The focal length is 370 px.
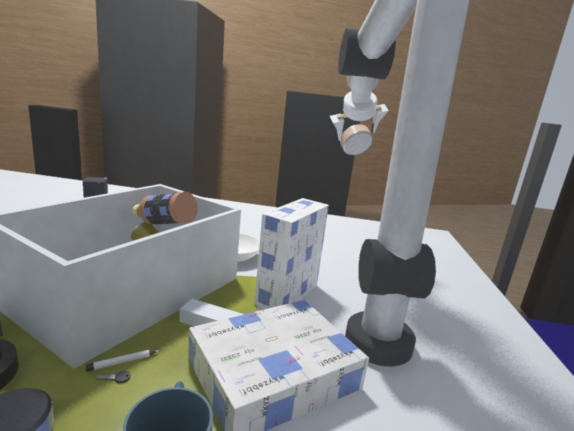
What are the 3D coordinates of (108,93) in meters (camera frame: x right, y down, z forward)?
(-1.133, -0.772, 2.353)

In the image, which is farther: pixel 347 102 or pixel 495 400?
pixel 347 102

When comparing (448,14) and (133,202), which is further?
(133,202)

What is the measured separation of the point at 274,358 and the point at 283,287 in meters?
0.198

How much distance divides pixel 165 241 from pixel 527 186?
1.886 metres

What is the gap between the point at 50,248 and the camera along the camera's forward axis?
0.730 meters

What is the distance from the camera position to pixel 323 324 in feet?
2.056

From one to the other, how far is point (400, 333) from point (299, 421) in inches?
9.52

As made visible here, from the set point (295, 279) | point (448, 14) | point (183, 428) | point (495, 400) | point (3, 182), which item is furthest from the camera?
point (3, 182)

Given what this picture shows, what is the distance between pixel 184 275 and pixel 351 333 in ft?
1.082

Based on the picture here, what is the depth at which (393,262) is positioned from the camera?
59.3cm

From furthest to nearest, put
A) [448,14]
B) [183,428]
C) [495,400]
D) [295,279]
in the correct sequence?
[295,279] → [495,400] → [448,14] → [183,428]

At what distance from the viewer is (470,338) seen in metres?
0.736

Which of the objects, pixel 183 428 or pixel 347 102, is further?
pixel 347 102

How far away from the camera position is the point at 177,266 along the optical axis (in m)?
0.687

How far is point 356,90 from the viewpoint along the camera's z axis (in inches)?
33.75

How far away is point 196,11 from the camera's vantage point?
2.148 meters

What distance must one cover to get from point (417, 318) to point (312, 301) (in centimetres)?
22.4

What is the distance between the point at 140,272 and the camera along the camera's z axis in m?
0.616

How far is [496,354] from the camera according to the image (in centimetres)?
69.6

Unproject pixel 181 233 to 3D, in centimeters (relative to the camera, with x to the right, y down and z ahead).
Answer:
(-19.2, 3.3, 67.3)

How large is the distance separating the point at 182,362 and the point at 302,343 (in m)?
0.194

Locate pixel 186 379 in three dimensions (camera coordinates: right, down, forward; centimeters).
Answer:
(-15.1, 24.6, 55.6)
